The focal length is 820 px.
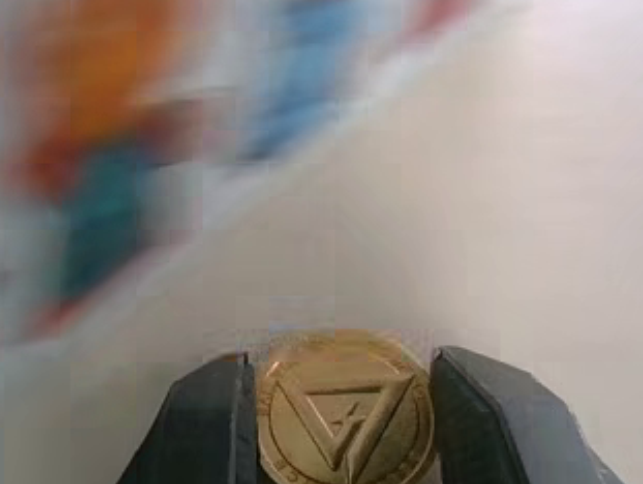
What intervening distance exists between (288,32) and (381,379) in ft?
0.150

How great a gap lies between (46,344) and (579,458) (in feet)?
0.220

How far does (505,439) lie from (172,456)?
0.030m

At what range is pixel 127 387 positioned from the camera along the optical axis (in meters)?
0.106

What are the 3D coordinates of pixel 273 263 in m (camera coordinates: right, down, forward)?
(-0.007, 0.003, 0.119)

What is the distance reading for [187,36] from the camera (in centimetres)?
8.9

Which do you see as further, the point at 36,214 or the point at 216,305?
the point at 216,305

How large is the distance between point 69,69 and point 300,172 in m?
0.056

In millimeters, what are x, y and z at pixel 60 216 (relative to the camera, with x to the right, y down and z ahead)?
(-29, -3, 89)

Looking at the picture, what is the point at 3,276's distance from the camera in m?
0.087

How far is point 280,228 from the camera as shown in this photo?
12.3 centimetres

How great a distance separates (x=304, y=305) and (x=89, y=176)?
0.038m

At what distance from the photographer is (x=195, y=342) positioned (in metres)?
0.111

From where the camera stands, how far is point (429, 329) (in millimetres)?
114

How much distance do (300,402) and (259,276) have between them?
0.023 metres

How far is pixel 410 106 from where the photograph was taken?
0.469ft

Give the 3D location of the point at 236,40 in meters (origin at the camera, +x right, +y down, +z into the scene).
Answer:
(-0.010, -0.023, 0.098)

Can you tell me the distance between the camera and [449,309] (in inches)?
4.60

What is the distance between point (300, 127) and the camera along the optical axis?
12.6cm
